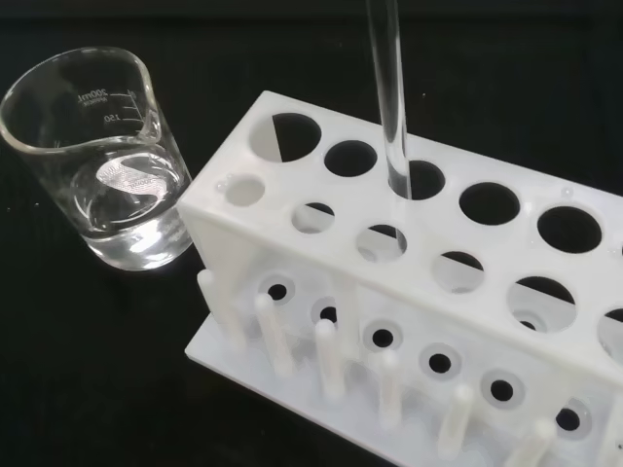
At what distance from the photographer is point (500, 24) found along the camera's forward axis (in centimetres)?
40.6

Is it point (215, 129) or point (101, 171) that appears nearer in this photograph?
point (101, 171)

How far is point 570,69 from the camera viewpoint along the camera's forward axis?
375 mm

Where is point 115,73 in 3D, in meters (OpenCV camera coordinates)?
(-0.095, -0.077, 0.287)

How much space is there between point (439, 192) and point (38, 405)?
0.21 meters

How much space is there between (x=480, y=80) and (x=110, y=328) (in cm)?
26.5

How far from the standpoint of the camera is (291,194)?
23.0 cm

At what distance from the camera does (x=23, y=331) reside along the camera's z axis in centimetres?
31.0

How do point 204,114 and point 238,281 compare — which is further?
point 204,114

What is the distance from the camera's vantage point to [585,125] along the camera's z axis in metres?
0.35

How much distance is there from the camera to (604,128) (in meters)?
0.35

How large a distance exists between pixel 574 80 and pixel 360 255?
0.24 m

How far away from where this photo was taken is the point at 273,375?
277 millimetres

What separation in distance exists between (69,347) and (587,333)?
0.784 ft

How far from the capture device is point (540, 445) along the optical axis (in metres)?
0.20

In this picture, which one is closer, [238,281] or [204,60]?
[238,281]

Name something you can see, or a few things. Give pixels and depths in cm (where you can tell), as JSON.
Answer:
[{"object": "clear beaker", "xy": [102, 165]}, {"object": "white test tube rack", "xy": [420, 291], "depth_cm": 20.0}, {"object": "glass rod", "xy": [388, 96]}]

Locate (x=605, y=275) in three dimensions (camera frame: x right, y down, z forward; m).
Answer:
(0.095, 0.014, 0.197)
